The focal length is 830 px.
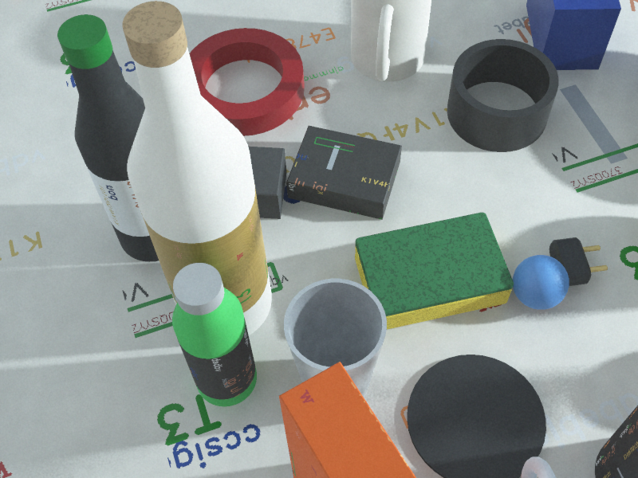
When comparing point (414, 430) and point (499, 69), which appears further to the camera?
point (499, 69)

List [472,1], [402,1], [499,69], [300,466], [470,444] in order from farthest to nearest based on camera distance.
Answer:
[472,1] > [499,69] > [402,1] > [470,444] > [300,466]

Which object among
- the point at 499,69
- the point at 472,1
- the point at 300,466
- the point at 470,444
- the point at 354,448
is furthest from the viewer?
the point at 472,1

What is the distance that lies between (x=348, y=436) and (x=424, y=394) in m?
0.198

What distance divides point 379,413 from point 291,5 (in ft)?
1.448

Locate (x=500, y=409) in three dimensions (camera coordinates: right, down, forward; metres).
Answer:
(0.134, 0.126, 0.615)

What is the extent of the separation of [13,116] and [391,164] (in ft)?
1.180

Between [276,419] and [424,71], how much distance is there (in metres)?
0.370

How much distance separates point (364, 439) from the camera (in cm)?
43.4

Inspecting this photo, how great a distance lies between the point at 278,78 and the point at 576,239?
1.039 feet

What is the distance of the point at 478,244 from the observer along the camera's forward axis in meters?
0.659

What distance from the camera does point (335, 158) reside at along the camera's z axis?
2.346 feet

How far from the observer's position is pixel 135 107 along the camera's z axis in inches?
22.29

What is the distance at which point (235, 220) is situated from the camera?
52.5 cm

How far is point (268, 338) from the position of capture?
0.654 meters

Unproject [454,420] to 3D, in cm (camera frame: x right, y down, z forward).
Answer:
(9.9, 13.3, 61.2)

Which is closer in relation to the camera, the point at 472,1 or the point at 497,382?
the point at 497,382

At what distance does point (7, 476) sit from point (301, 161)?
33.7 centimetres

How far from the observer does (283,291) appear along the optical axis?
676mm

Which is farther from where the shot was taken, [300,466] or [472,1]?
[472,1]

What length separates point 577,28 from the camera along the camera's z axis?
749mm

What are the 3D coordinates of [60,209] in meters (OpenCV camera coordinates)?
(-0.225, -0.026, 0.724)

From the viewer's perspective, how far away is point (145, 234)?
65.8 centimetres
